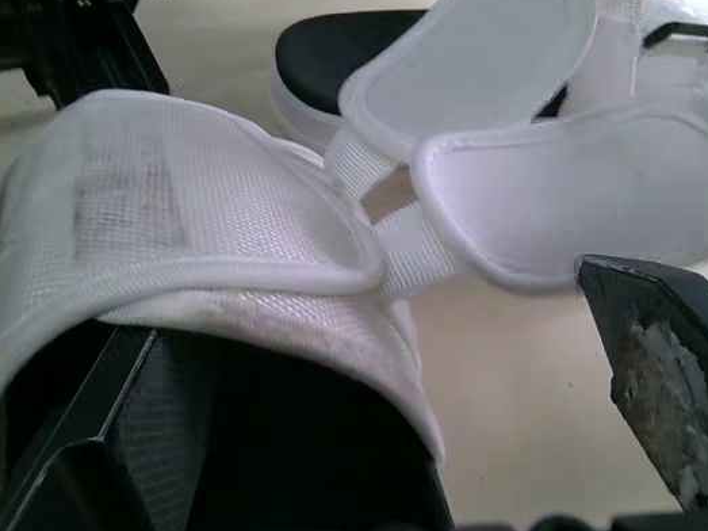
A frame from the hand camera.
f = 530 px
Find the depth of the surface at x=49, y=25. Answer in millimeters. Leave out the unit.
158
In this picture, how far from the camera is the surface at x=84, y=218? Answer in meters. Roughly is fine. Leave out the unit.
0.08
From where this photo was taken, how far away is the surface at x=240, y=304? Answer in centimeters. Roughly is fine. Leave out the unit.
7
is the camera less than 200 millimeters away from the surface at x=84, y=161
Yep.
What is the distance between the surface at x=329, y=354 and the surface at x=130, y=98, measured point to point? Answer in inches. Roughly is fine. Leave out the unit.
3
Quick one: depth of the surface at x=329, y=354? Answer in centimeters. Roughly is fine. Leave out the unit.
7
